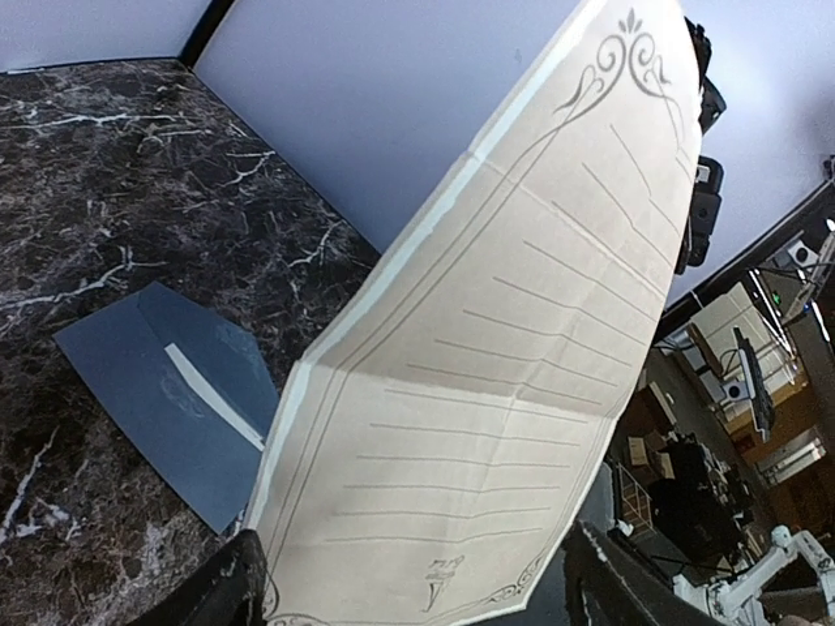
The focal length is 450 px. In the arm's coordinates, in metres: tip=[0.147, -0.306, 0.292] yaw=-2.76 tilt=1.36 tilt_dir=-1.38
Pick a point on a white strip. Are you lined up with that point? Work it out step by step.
White strip: at (192, 377)
Going straight down, the gripper lands at: (299, 590)
Offset right in the picture ≈ -0.031 m
Offset up in the picture ≈ 0.215 m
Picture right, in the arm's axes = (cos(yaw), sin(yaw)) = (cos(-2.76), sin(-2.76)) = (-0.928, -0.372)
Picture up, in the arm's axes = (-sin(yaw), cos(yaw)) = (0.372, -0.928)
Move = offset right * picture right + offset up * picture up = -0.031 * (-0.928, -0.372) + 0.215 * (0.372, -0.928) = (0.109, -0.188) m
Target = tip + move = (0.147, -0.306) + (0.109, -0.188) = (0.256, -0.494) m
Distance to move = sqrt(0.109^2 + (-0.188)^2) = 0.217 m
Lined up (within 0.02 m)? 0.217 >= 0.02, so no
